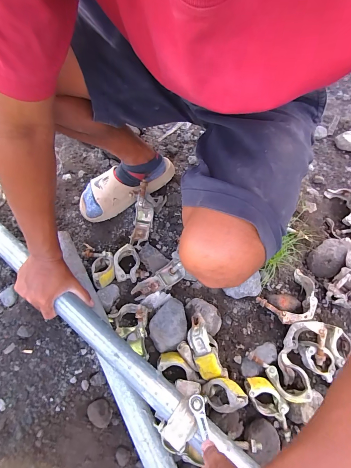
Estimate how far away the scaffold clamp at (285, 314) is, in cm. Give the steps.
Opposite edges: (272, 312), (314, 282)
Physical size ~ 11.6 cm
Size in the image = sqrt((314 - 272)**2 + (312 - 282)**2) = 52 px
Focal length ~ 260 px
Distance from the camera = focal length * physical size / size in the image = 260 * 11.6 / 52 = 58.0 cm
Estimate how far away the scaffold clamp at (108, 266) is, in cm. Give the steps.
Opposite edges: (84, 254), (138, 254)
Physical size ~ 12.5 cm
Size in the image = 138 - 84 = 54 px
Distance from the camera = focal length * physical size / size in the image = 260 * 12.5 / 54 = 60.2 cm
